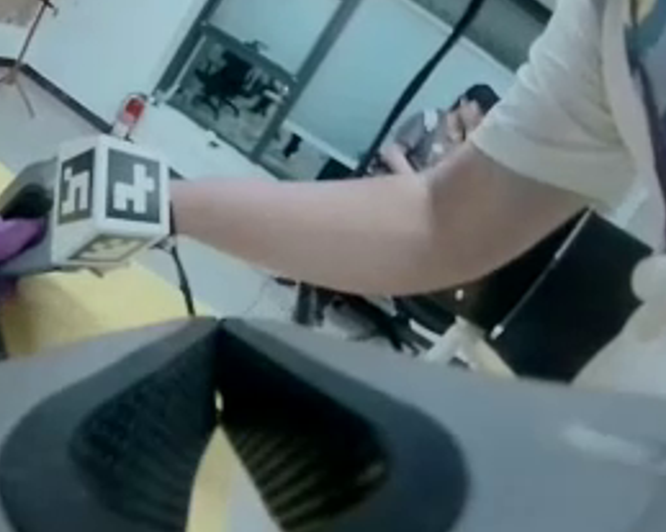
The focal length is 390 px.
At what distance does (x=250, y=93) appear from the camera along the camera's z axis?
96.31 inches

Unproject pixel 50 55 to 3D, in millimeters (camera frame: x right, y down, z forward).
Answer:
(-1939, -1390, 1936)

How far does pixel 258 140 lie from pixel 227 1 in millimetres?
1035

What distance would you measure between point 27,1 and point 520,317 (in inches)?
122.76

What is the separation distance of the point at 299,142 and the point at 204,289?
131.5cm

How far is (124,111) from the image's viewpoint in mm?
1999

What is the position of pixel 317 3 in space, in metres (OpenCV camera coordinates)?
(-0.014, -1.743, 2.268)

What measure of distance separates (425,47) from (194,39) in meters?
1.632

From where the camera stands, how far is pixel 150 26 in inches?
77.50

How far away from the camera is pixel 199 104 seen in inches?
96.22

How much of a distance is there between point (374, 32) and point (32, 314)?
2.691 meters

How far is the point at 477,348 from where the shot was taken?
3.893 feet

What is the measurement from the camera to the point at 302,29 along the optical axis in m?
2.330

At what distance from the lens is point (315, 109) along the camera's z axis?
2.549 m

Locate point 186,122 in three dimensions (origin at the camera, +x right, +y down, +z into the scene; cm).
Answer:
(-92.0, -90.2, 225.2)

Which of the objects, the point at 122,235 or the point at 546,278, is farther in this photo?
the point at 546,278

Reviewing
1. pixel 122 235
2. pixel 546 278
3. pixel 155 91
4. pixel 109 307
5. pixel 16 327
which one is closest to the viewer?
pixel 122 235

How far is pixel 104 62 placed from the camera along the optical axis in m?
2.025

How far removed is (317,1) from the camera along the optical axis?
226.0 cm

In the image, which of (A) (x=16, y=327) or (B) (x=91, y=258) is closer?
(B) (x=91, y=258)

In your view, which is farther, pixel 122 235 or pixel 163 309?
pixel 163 309

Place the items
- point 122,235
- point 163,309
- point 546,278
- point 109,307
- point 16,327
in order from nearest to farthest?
point 122,235 → point 16,327 → point 109,307 → point 163,309 → point 546,278

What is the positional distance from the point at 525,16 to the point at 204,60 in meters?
2.369
